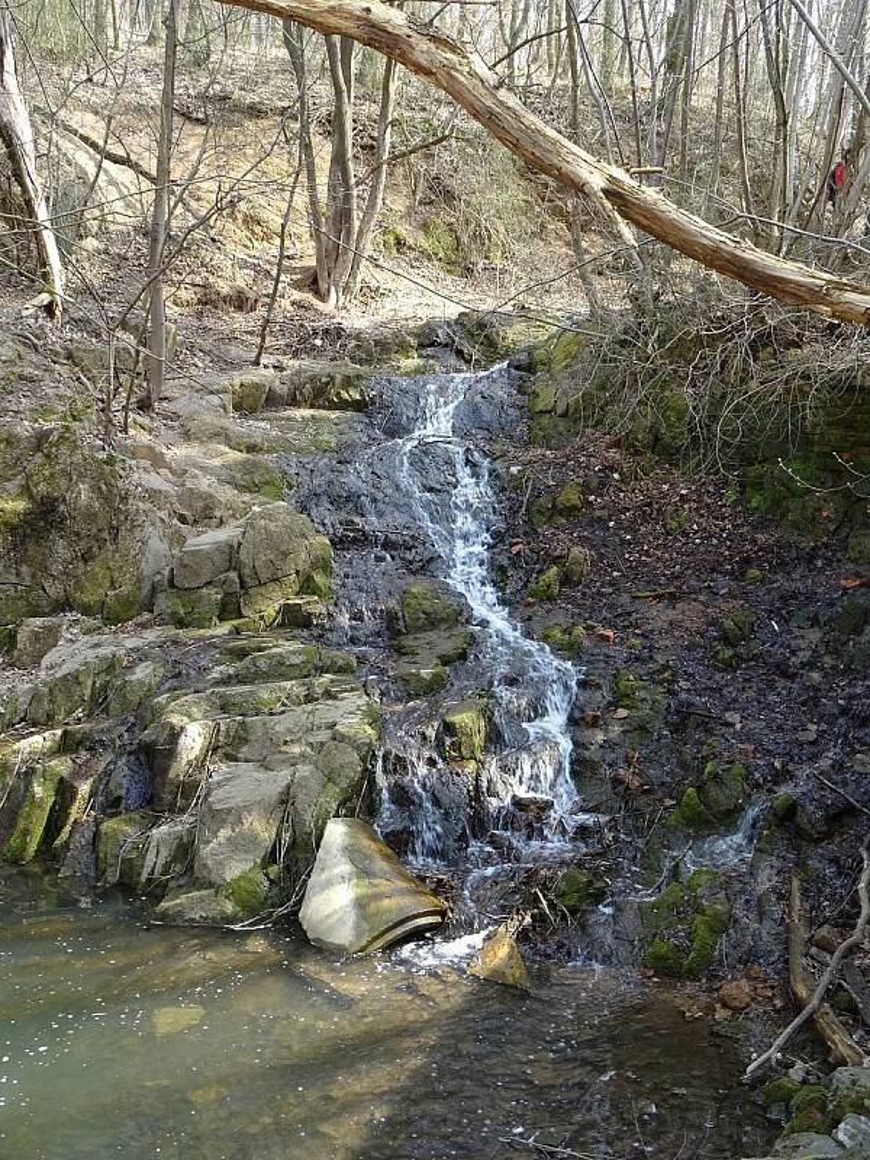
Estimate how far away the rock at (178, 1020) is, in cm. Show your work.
Endpoints: (150, 1023), (205, 1012)
Real span ~ 31.6 cm
Span in the image = sqrt((205 - 150)**2 + (1023 - 1012)**2) = 56 px
Focal length ~ 940 px
Depth = focal length * real span / span in the image = 940 * 31.6 / 56 = 530.4 cm
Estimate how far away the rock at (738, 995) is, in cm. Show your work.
Endpoints: (718, 995), (753, 995)
Real span ~ 20.5 cm
Span in the image = 753 - 718 = 35 px
Depth = focal length * real span / span in the image = 940 * 20.5 / 35 = 550.6 cm
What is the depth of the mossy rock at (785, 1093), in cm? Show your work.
Endpoints: (764, 1089), (800, 1089)
Real span ~ 18.1 cm
Span in the image = 800 - 764 = 36 px
Depth = focal length * real span / span in the image = 940 * 18.1 / 36 = 472.6 cm
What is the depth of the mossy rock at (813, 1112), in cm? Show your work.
Endpoints: (810, 1084), (810, 1132)
Real span ~ 21.7 cm
Span in the image = 1132 - 1084 = 48 px
Depth = focal length * real span / span in the image = 940 * 21.7 / 48 = 425.0 cm
